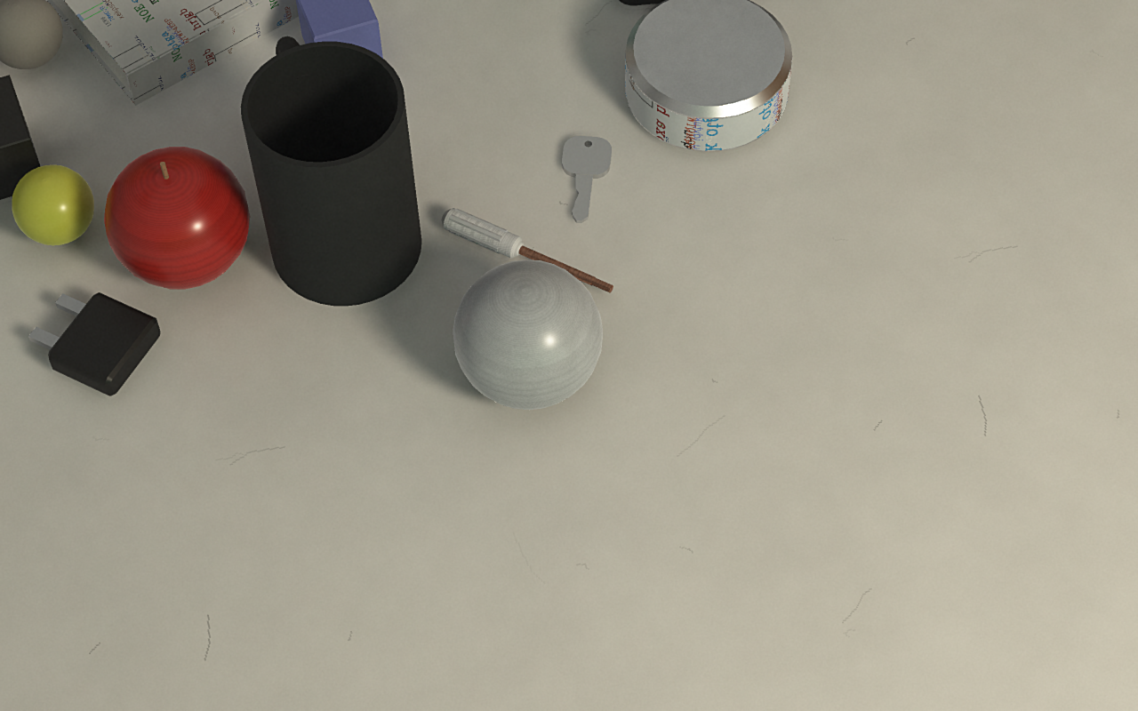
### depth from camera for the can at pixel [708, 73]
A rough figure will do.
110 cm.

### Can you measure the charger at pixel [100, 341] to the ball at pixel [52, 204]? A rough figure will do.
7 cm.

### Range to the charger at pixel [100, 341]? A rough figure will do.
104 cm.

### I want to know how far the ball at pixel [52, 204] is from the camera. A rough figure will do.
106 cm.

